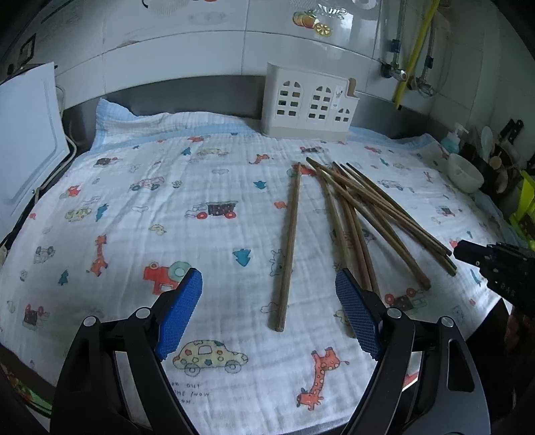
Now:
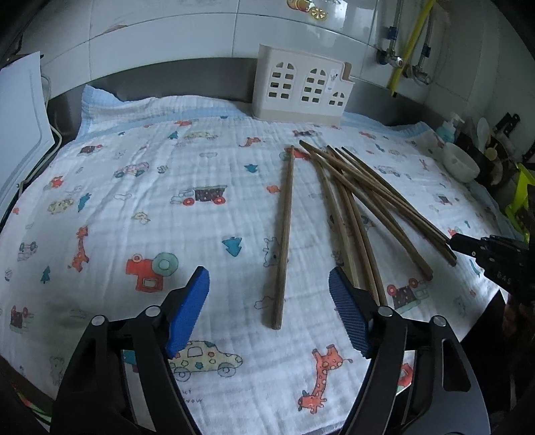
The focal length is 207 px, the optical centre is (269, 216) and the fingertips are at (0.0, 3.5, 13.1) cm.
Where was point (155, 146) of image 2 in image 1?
[169, 161]
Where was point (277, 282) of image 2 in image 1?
[282, 290]
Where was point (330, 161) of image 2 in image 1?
[334, 177]
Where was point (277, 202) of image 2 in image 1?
[283, 217]
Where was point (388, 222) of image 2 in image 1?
[388, 235]
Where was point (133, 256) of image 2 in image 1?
[151, 263]
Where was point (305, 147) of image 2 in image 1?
[311, 164]
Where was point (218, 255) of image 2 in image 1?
[229, 264]
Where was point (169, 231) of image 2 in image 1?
[183, 242]
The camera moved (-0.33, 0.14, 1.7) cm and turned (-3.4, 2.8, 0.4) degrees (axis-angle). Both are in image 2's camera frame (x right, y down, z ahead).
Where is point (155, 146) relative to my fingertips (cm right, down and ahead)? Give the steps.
Match in image 1: (169, 161)
Lens distortion: too large to triangulate
Depth ≈ 25.2 cm
Right of the camera ≈ -16.4 cm
Down from the camera ≈ -10.1 cm
Offset = (right, down, depth) - fingertips = (-16.4, -10.1, 25.2) - (0.0, 3.5, 13.1) = (-16.4, -13.6, 12.1) cm
Between the fingers? no
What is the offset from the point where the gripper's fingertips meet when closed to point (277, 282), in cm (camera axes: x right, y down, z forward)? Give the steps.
Match in image 1: (282, 290)
Lens distortion: small
With the camera's turn undone = (282, 290) rotated by (3.4, -2.8, -0.4) degrees = (272, 276)
Shift in y = 276 - 282 = -6 px, too small to triangulate
Depth ≈ 14.2 cm
Right of the camera ≈ 0.6 cm
Down from the camera ≈ 4.7 cm
Offset = (right, down, depth) - fingertips = (0.6, 4.7, 14.2) - (0.0, 3.5, 13.1) = (0.6, 1.2, 1.1) cm
Between the fingers? maybe
